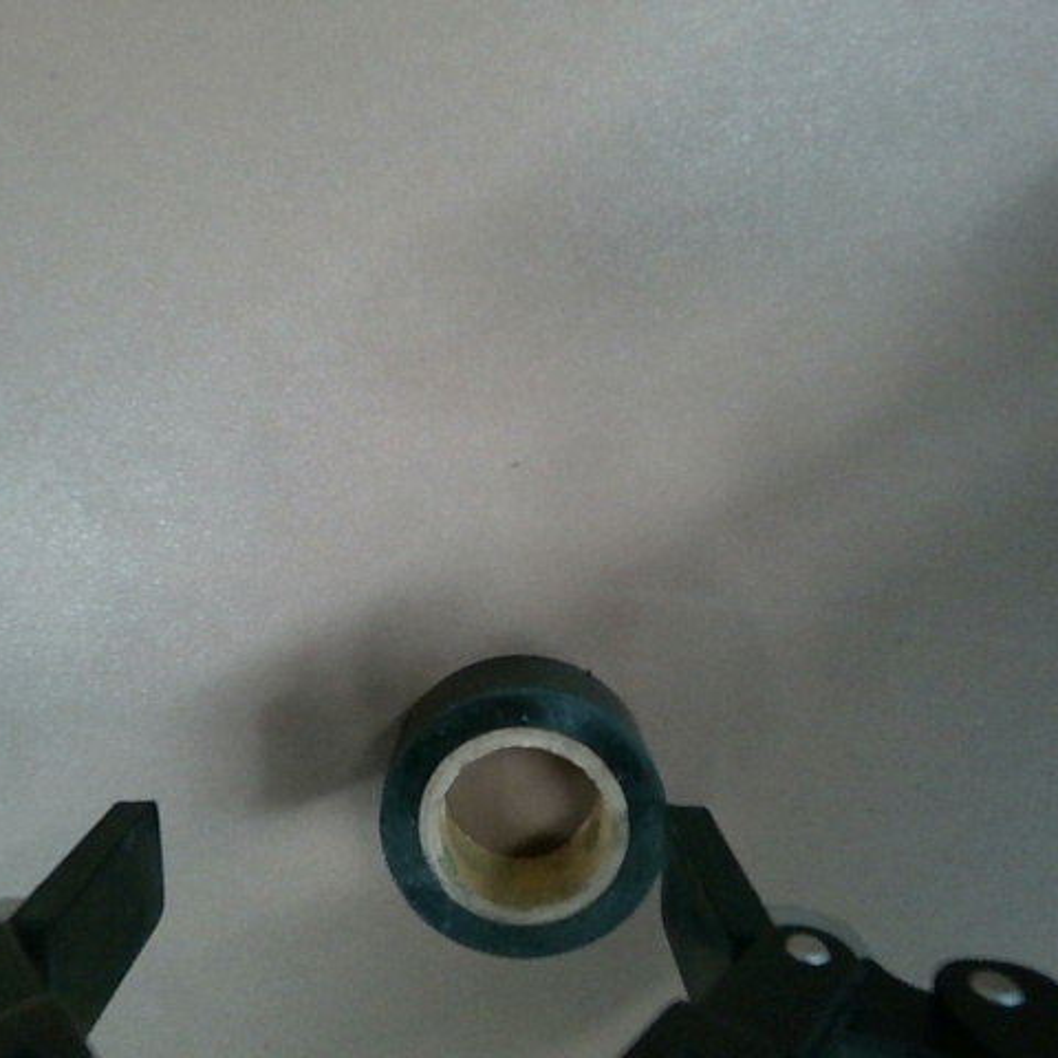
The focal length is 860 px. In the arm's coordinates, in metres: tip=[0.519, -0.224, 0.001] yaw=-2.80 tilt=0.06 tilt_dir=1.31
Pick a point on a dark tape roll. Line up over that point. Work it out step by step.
Dark tape roll: at (521, 805)
Where the gripper would land: (411, 861)
Offset right in the picture: about 0.021 m
Offset up in the picture: about 0.009 m
Picture right, in the arm's axes = (cos(yaw), sin(yaw)) = (cos(-2.80), sin(-2.80)) = (-0.942, -0.335)
Picture up, in the arm's axes = (-sin(yaw), cos(yaw)) = (0.335, -0.942)
Move = offset right * picture right + offset up * picture up = 0.021 * (-0.942, -0.335) + 0.009 * (0.335, -0.942) = (-0.017, -0.016) m
New position = tip + move = (0.519, -0.224) + (-0.017, -0.016) = (0.502, -0.240) m
Distance to move = sqrt((-0.017)^2 + (-0.016)^2) = 0.023 m
Already lined up (within 0.02 m)? 0.023 >= 0.02, so no
